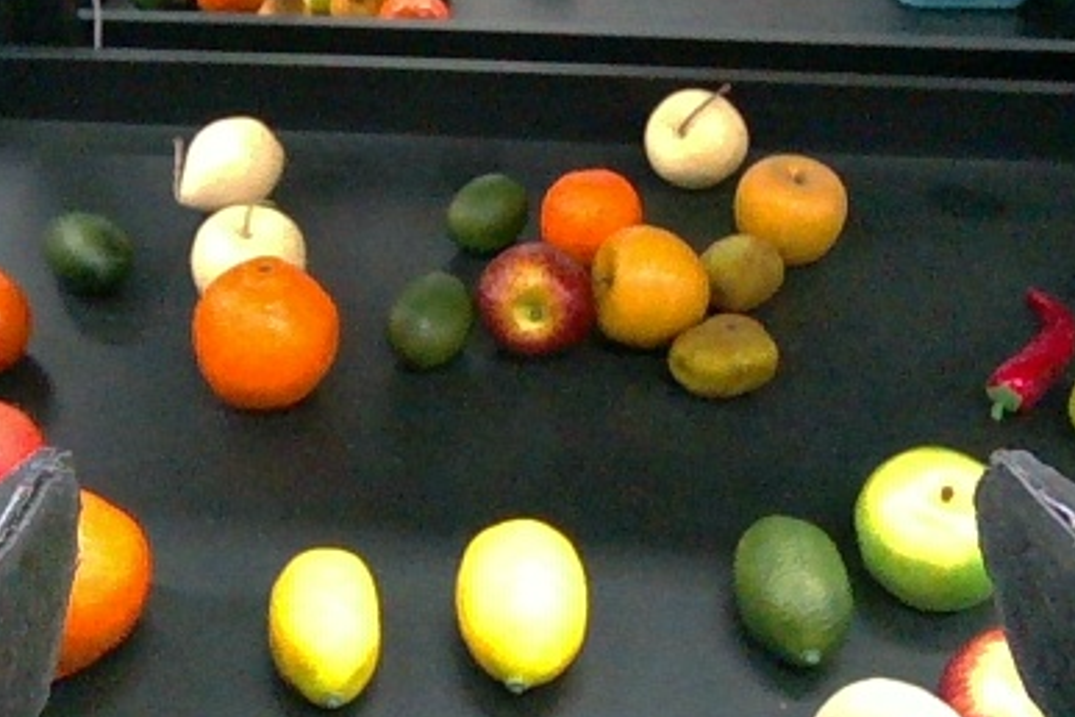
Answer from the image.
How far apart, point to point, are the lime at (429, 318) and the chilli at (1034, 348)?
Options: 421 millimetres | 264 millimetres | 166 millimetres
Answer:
421 millimetres
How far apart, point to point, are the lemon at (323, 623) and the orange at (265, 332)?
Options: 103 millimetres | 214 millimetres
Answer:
214 millimetres
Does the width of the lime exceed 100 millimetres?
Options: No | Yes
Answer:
No
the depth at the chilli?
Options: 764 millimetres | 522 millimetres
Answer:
764 millimetres
